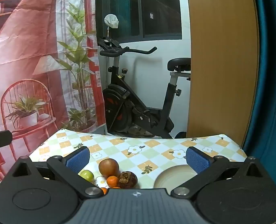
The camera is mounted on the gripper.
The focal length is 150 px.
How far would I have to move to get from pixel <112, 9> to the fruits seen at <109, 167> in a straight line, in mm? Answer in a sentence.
Between pixel <112, 9> and the fruits seen at <109, 167>, the distance is 1821 millimeters.

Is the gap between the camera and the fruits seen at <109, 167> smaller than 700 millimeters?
yes

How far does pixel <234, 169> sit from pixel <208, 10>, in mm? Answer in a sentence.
Going straight from pixel <208, 10> to pixel <234, 169> covers 646 millimeters.

